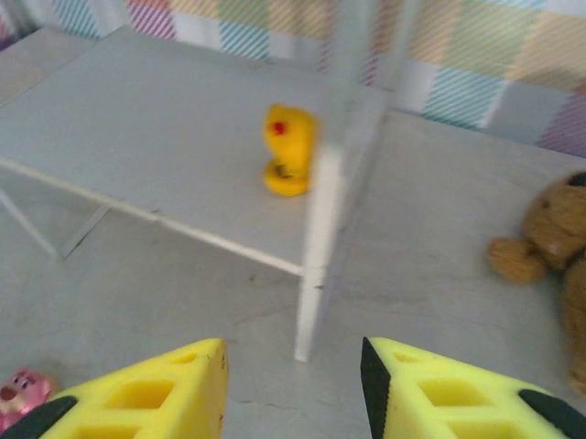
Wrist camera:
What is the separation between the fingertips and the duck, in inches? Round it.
5 in

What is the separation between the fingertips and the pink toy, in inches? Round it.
12 in

